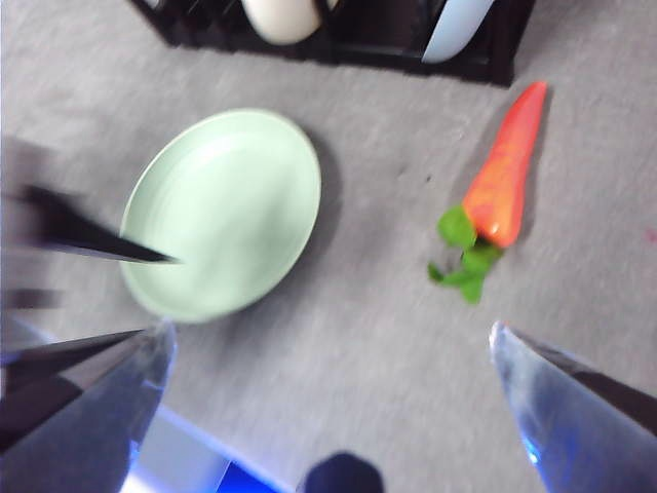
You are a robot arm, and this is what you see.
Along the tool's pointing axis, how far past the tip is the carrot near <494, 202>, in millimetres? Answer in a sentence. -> The approach depth from the fingertips to the carrot near <494, 202> is about 188 mm.
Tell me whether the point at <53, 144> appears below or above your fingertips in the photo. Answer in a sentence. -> In the photo, the point at <53, 144> is above the fingertips.
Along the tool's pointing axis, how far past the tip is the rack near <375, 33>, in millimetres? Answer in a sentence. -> The approach depth from the fingertips to the rack near <375, 33> is about 369 mm.
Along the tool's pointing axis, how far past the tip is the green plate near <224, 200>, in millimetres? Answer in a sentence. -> The approach depth from the fingertips to the green plate near <224, 200> is about 313 mm.
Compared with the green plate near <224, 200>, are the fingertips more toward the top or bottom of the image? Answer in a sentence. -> The fingertips are nearer the bottom of the image than the green plate near <224, 200>.
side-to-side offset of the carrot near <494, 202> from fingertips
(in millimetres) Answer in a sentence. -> The left/right displacement of the carrot near <494, 202> relative to the tool tip is 108 mm to the right.
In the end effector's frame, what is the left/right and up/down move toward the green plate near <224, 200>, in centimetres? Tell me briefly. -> It's 10.7 cm to the left and 4.8 cm down.
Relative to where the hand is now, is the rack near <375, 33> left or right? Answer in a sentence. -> From the hand's current position, the rack near <375, 33> is to the right.
